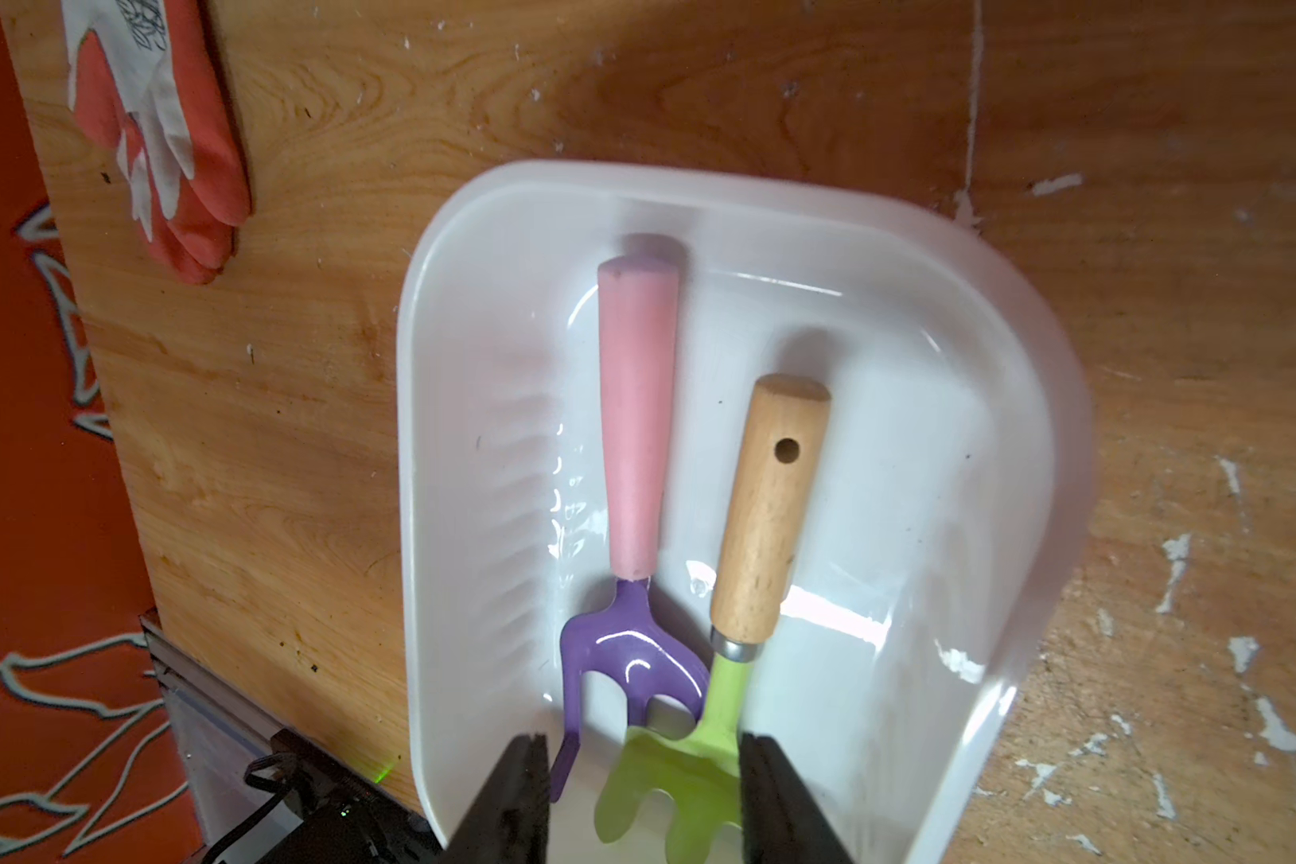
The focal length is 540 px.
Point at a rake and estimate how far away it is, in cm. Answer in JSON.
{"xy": [771, 504], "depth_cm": 15.9}
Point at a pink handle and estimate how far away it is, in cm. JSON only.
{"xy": [637, 430], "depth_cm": 17.6}
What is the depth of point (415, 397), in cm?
15.8
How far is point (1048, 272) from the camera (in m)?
0.134
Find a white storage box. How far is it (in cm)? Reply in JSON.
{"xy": [940, 462], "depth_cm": 15.6}
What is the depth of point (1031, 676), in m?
0.159
